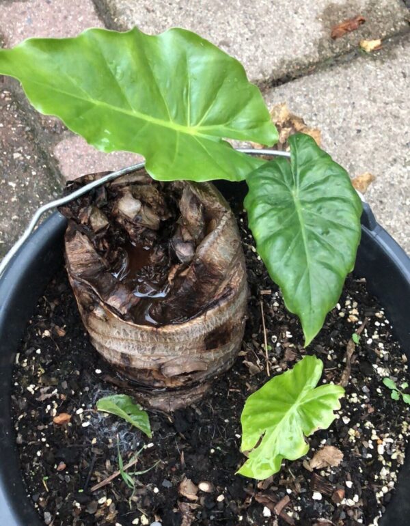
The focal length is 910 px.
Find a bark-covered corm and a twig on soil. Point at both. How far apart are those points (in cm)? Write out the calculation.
Bark-covered corm: at (158, 281), depth: about 60.9 cm
Twig on soil: at (265, 338), depth: about 68.1 cm
Difference in the image plane: about 8.8 cm
Depth difference = 68.1 - 60.9 = 7.2 cm
Total distance = sqrt(difference in the image plane^2 + depth difference^2) = sqrt(8.8^2 + 7.2^2) = 11.4 cm
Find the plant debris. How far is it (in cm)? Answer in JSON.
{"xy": [346, 26], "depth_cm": 87.7}
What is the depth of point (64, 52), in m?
0.518
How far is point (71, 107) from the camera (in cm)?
51.3
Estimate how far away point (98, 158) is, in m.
0.807
